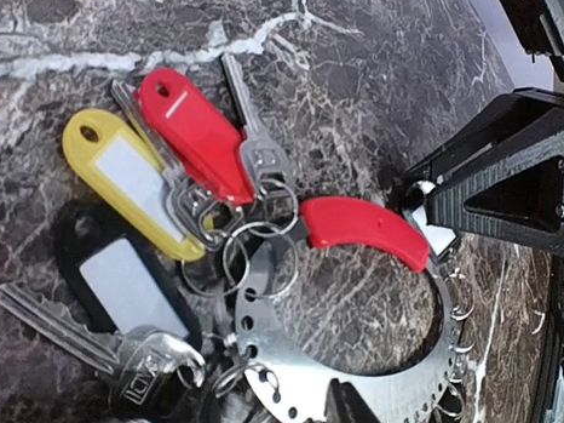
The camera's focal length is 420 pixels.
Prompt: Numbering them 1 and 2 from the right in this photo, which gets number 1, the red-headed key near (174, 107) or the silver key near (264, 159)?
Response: the silver key

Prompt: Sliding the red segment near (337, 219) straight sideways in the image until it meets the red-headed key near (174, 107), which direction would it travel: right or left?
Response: left

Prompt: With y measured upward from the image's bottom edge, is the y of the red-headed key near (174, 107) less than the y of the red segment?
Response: no

